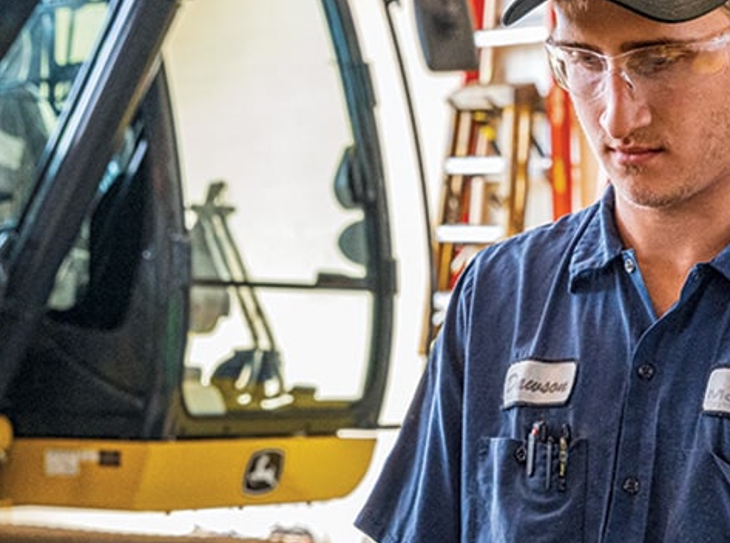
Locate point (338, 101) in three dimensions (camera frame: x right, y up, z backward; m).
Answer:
(-0.08, 0.53, -5.59)

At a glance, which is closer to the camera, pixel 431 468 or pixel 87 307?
pixel 431 468

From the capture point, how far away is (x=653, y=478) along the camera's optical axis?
182 centimetres

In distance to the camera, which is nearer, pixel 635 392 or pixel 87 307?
pixel 635 392

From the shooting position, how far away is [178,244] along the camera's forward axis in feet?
16.4

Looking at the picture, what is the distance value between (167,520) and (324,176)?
258 centimetres

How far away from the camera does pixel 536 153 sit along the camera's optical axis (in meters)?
8.09

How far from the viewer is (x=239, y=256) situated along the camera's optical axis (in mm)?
5276

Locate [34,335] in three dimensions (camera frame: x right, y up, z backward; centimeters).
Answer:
(-93, -18, -507)

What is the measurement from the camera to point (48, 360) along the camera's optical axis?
5149 mm

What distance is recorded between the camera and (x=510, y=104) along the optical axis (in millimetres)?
7934

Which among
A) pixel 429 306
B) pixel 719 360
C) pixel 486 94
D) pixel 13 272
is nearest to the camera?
pixel 719 360

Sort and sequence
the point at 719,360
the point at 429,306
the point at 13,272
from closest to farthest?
1. the point at 719,360
2. the point at 13,272
3. the point at 429,306

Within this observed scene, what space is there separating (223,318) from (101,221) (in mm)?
446

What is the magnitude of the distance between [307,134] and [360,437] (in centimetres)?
97

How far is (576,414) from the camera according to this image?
189 centimetres

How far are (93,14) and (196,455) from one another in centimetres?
127

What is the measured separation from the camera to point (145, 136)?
5013 millimetres

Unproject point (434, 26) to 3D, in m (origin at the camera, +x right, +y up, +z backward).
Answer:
(0.19, 0.65, -4.82)

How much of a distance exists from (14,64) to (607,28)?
3.48 m

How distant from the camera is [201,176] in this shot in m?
5.17

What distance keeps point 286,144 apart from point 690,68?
340 centimetres
